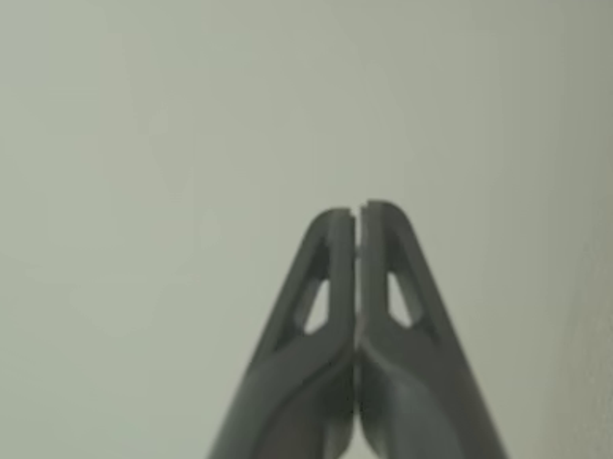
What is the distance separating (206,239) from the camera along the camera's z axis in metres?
0.949

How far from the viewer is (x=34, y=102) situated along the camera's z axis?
0.856 metres

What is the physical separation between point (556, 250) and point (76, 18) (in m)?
0.595

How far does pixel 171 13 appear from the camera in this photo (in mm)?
781

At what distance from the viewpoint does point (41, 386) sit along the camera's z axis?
1.127 meters

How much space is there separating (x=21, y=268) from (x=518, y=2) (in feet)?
2.213

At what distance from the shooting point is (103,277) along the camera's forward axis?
0.998m

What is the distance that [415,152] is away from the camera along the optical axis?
2.797 feet

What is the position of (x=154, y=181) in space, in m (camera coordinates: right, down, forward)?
(-0.175, -0.057, 0.906)

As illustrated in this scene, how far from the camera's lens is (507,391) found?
1.047 meters

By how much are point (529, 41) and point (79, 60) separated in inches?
18.37

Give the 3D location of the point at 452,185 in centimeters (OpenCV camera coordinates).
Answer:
(16.4, -4.9, 87.4)

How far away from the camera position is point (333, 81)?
812 millimetres

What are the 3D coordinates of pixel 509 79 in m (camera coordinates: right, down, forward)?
(0.210, -0.155, 0.790)

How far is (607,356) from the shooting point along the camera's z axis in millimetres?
427
